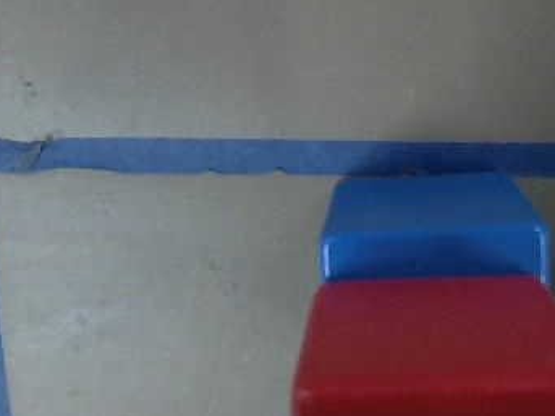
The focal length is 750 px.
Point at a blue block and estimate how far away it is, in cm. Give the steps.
Position in the image: (468, 222)
Edge pixels: (324, 225), (547, 230)
Size in the image = sqrt((547 - 324)^2 + (230 - 225)^2) = 223 px
Physical size: about 4.9 cm
Depth = focal length * physical size / size in the image = 750 * 4.9 / 223 = 16.5 cm
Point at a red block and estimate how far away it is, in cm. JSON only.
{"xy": [450, 399], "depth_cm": 12.2}
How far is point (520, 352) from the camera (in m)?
0.130
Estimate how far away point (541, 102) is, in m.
0.202
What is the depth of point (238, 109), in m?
0.202
